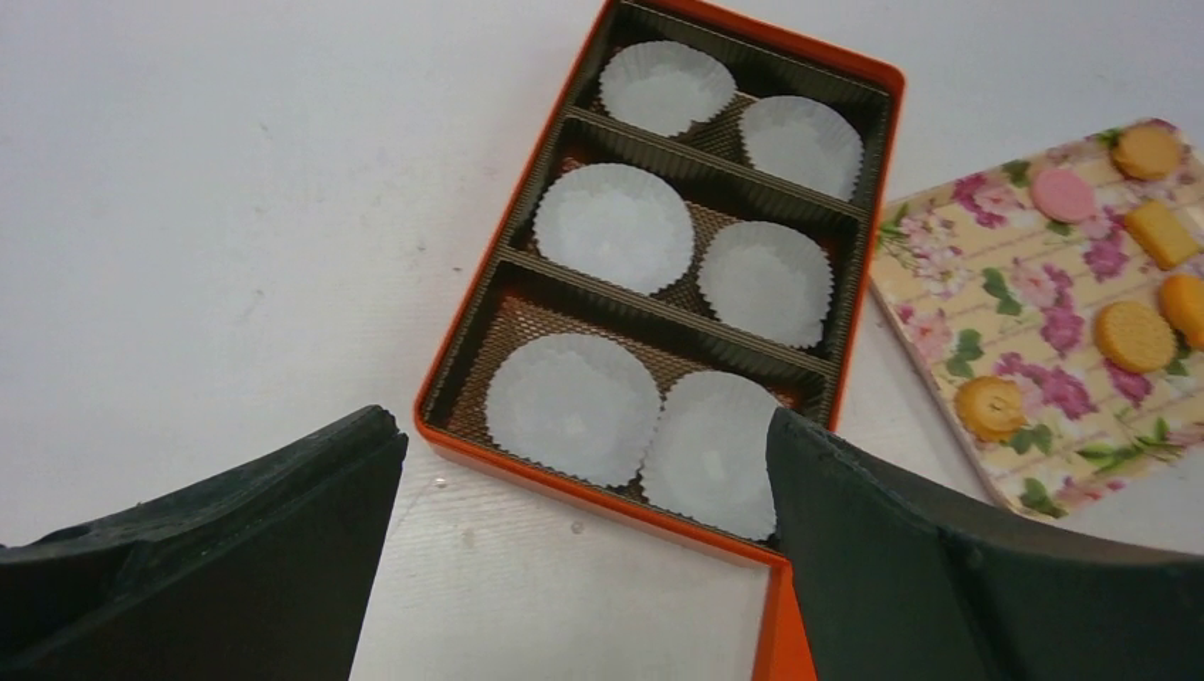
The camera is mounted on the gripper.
**Question:** Would the horizontal pixel coordinate of the centre be smaller than that of the orange cookie at pixel (1147, 152)?
A: yes
B: no
**Answer:** A

**Question:** To remove the pink cookie at pixel (1064, 197) from the shot by discarding one half, right or left, which half goes?
A: left
B: right
**Answer:** B

**Question:** If this photo were flipped vertically, which side would the yellow cookie at pixel (1135, 336) be on, right or left?
A: right
B: left
**Answer:** A

**Question:** Which half, top or bottom, does the pink cookie at pixel (1064, 197) occupy after the frame is given a three-quarter turn anticlockwise?
A: top
B: bottom
**Answer:** B

